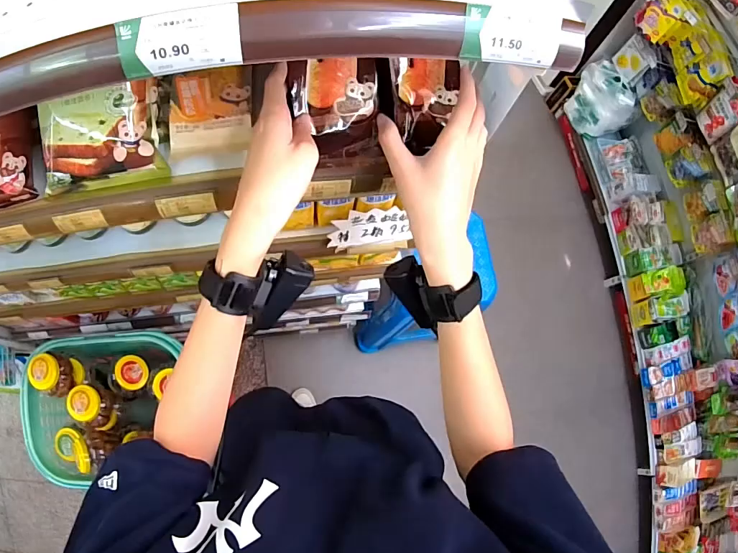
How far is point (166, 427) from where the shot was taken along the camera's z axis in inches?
13.88

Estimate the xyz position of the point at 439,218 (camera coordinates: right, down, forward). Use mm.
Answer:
(59, -48, 361)

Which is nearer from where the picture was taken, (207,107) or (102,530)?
(102,530)

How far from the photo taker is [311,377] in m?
1.47

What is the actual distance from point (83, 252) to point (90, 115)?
0.27m

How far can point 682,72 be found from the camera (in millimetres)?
1187

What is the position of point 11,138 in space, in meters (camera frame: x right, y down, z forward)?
(-0.350, -0.141, 0.316)

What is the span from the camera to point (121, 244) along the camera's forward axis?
1.742 ft

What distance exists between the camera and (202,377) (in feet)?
1.16

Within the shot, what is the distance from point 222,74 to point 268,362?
1224 mm

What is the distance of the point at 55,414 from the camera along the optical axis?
77.5cm

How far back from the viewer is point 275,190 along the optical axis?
0.32 meters

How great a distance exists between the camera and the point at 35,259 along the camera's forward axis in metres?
0.50

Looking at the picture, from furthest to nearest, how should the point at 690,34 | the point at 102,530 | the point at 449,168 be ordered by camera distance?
the point at 690,34 → the point at 449,168 → the point at 102,530

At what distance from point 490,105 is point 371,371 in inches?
50.78

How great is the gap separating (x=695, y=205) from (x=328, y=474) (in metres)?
1.70

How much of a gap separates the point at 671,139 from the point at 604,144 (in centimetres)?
38.1

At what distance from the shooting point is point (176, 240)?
543mm

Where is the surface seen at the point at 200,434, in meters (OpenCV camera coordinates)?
(-0.151, 0.144, 0.364)

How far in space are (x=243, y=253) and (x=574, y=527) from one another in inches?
13.48

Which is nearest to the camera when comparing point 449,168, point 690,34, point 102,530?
point 102,530
